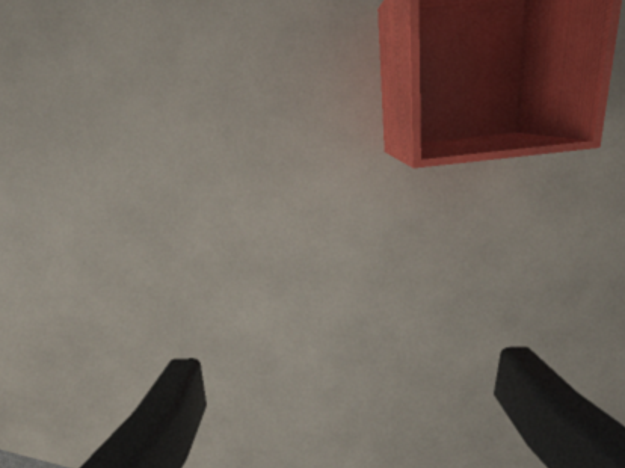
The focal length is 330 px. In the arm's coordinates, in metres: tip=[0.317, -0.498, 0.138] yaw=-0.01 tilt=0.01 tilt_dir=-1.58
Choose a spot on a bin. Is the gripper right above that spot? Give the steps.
Bin: pixel (500, 53)
Where the gripper would land: (325, 202)
Gap right in the image: about 0.135 m
Gap up in the image: about 0.115 m
Image right, in the arm's axes = (cos(yaw), sin(yaw)) = (cos(-0.01), sin(-0.01)) = (1.000, -0.010)
Image up, in the arm's axes = (-sin(yaw), cos(yaw)) = (0.010, 1.000)
Move = gap right * image right + gap up * image up = 0.135 * (1.000, -0.010) + 0.115 * (0.010, 1.000) = (0.136, 0.114) m
New position = tip + move = (0.317, -0.498) + (0.136, 0.114) = (0.453, -0.384) m
Length of the move = sqrt(0.136^2 + 0.114^2) = 0.177 m
Lined up (within 0.02 m)? 0.177 >= 0.02, so no
